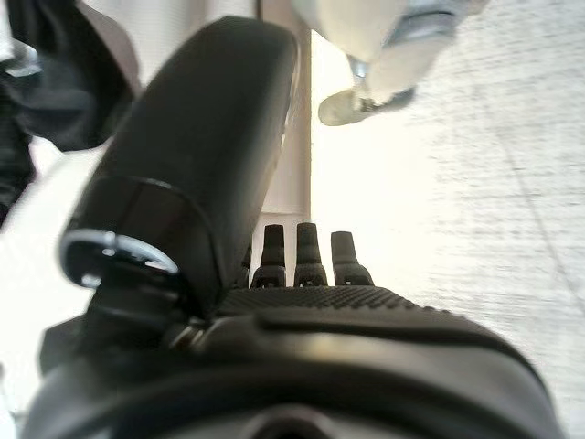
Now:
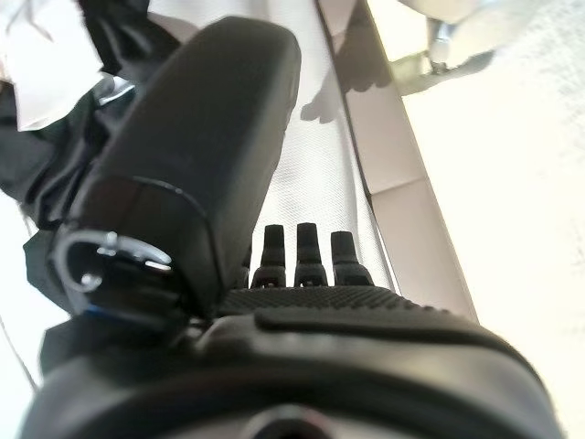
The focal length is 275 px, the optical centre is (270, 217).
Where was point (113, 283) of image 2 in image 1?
on the gripper
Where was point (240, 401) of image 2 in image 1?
on the gripper
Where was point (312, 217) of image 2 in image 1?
hidden
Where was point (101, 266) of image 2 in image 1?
on the gripper
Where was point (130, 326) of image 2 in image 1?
on the gripper
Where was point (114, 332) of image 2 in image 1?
on the gripper
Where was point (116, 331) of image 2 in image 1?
on the gripper
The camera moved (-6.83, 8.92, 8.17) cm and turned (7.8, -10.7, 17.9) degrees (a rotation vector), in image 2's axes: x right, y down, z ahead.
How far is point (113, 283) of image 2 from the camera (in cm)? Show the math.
Same point in image 1: it moves with the camera, so can't triangulate
Estimated depth ≈ 5.5 cm
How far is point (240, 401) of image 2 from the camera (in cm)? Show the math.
Same point in image 1: it moves with the camera, so can't triangulate
Estimated depth ≈ 4.4 cm
